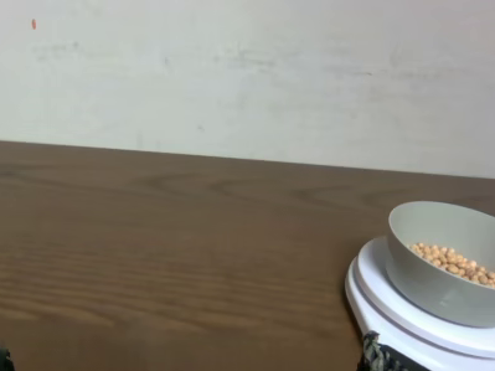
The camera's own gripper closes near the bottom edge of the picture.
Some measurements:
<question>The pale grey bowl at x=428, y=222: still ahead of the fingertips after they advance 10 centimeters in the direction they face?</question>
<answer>yes</answer>
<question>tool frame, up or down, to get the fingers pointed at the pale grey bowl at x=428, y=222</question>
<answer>down</answer>
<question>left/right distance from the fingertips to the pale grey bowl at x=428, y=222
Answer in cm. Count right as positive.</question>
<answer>+21.4</answer>
